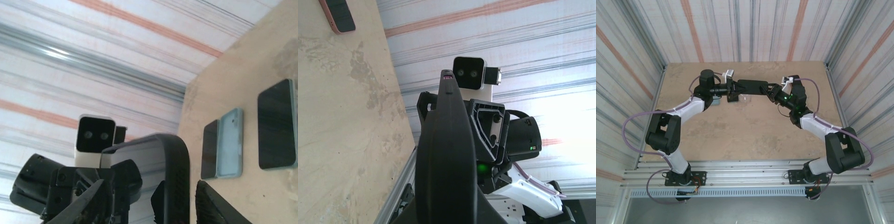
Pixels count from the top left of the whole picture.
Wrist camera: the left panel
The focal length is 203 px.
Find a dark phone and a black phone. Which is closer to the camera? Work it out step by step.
Dark phone: at (209, 149), depth: about 50.8 cm
Black phone: at (278, 126), depth: about 32.3 cm
Comparison: 32.3 < 50.8
Closer: black phone
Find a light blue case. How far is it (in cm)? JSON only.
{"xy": [230, 144], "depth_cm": 43.9}
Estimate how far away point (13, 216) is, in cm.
65.6
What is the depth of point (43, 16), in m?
0.633
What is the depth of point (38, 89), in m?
0.752
